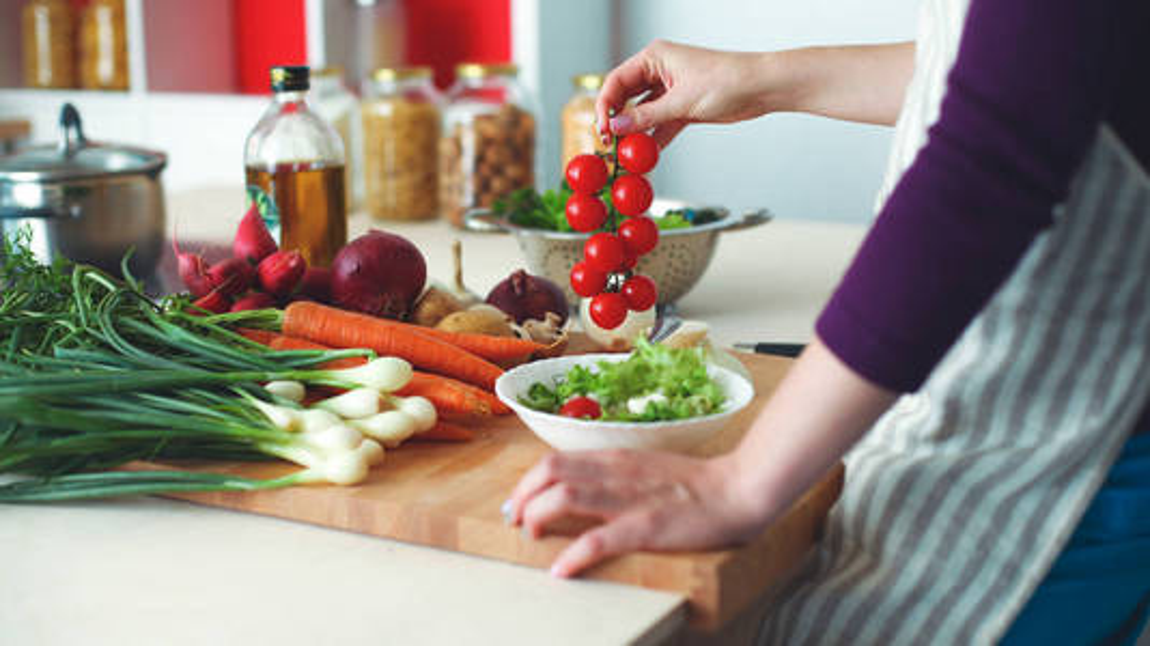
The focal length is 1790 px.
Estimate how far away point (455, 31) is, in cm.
286.3
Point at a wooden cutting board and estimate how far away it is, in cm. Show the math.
Position in the image: (492, 472)
Edges: (181, 498), (815, 537)
Size in pixels = √((815 − 181)² + (537 − 498)²) = 635 px
Actual size ≈ 37.5 cm
Depth = focal length × actual size ÷ size in pixels = 1790 × 37.5 ÷ 635 = 105.7 cm
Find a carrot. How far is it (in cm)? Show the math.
Position in the image: (386, 341)
Edges: (285, 311), (502, 373)
Size in pixels = √((502 − 285)² + (373 − 311)²) = 226 px
Actual size ≈ 15.9 cm
Depth = focal length × actual size ÷ size in pixels = 1790 × 15.9 ÷ 226 = 125.9 cm
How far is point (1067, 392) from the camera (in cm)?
101.9
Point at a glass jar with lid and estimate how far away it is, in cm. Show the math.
Position in the image: (485, 138)
Edges: (461, 225), (498, 65)
Size in pixels = √((498 − 461)² + (225 − 65)²) = 164 px
Actual size ≈ 19.7 cm
Depth = focal length × actual size ÷ size in pixels = 1790 × 19.7 ÷ 164 = 215.0 cm
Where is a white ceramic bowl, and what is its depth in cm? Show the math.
Position in the image: (616, 429)
Edges: (496, 392), (744, 408)
Size in pixels = √((744 − 496)² + (408 − 392)²) = 249 px
Actual size ≈ 15.2 cm
Depth = focal length × actual size ÷ size in pixels = 1790 × 15.2 ÷ 249 = 109.3 cm
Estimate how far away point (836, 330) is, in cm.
95.4
